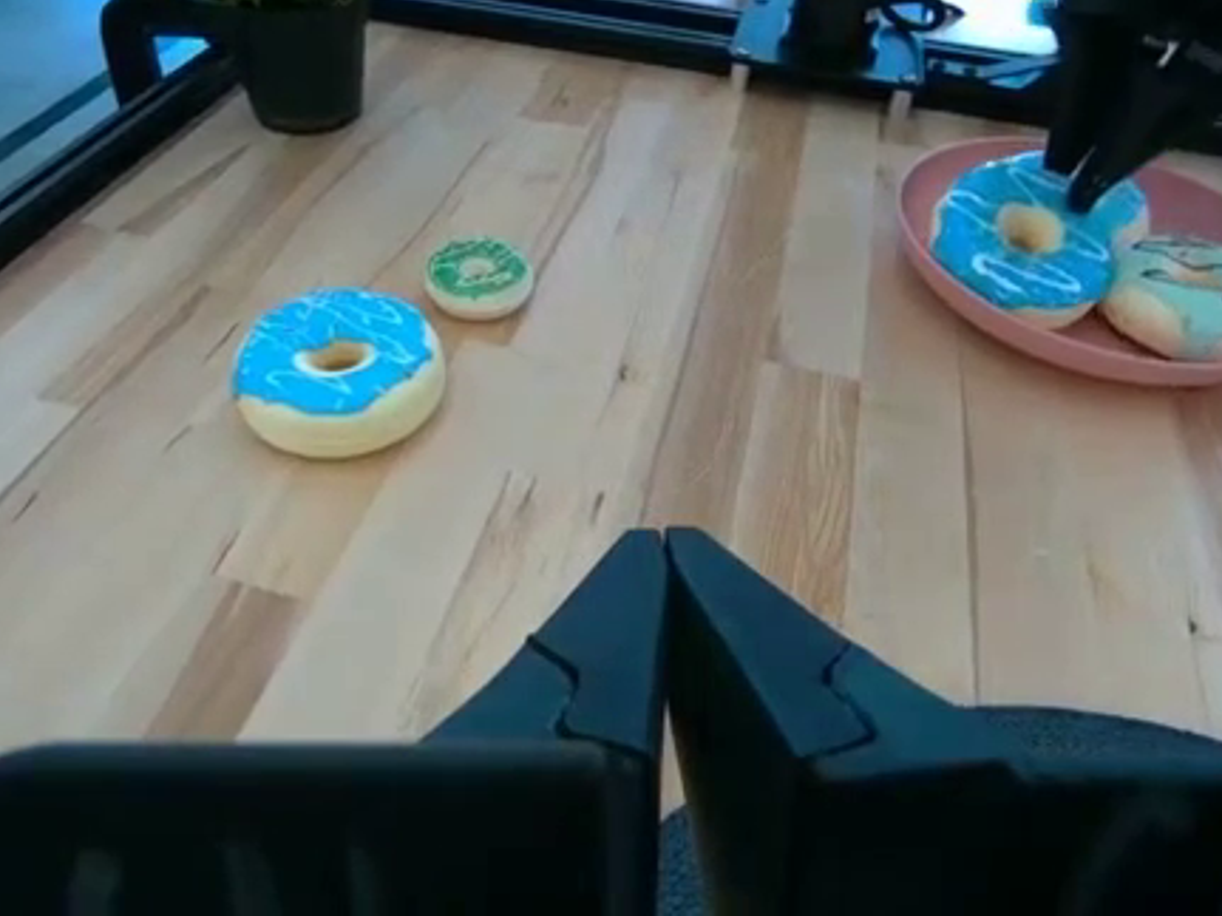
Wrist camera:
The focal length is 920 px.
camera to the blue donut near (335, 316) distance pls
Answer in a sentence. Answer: The blue donut near (335, 316) is at a depth of 384 mm.
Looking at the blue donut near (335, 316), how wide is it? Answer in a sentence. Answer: The blue donut near (335, 316) measures 77 mm across.
